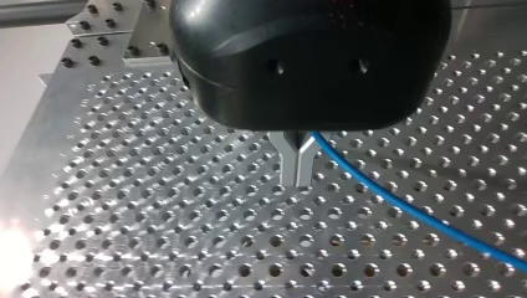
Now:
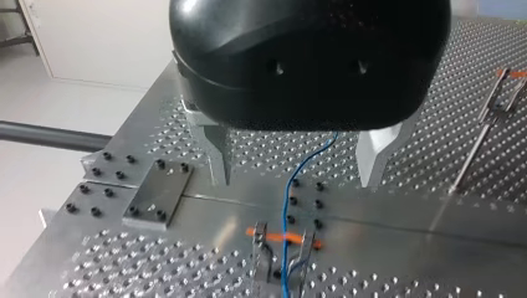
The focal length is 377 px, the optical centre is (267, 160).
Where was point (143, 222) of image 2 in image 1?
[146, 60]
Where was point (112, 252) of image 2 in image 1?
[121, 92]
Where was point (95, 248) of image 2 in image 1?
[103, 92]
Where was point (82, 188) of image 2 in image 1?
[74, 42]
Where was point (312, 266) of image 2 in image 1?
hidden
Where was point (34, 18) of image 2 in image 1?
out of view
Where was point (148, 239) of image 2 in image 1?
[155, 73]
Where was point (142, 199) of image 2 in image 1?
[138, 40]
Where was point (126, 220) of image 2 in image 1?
[127, 60]
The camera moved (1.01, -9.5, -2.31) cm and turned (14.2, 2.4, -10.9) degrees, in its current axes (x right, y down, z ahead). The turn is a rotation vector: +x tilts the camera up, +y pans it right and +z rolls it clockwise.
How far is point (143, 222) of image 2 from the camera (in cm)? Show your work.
In image 1: (146, 60)
Lens distortion: small
With the camera's turn undone = (146, 60) rotated by (-14.2, -2.4, 10.9) degrees = (146, 133)
Disparity in y = 133 − 222 = -89 px
Pixels from centre = 133 − 160 = -27 px
Depth = (focal length × move down − pixels from centre × move ahead) / disparity = (377 × (-9.5) − (-27) × (-2.31)) / (-89) = (-3581.5 − 62.37) / (-89) = -3643.87 / (-89) = 40.9 cm
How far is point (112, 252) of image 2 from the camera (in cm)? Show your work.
In image 1: (121, 92)
Lens distortion: small
With the camera's turn undone = (121, 92) rotated by (-14.2, -2.4, 10.9) degrees = (113, 158)
Disparity in y = 158 − 252 = -94 px
Pixels from centre = 158 − 160 = -2 px
Depth = (focal length × move down − pixels from centre × move ahead) / disparity = (377 × (-9.5) − (-2) × (-2.31)) / (-94) = (-3581.5 − 4.62) / (-94) = -3586.12 / (-94) = 38.2 cm
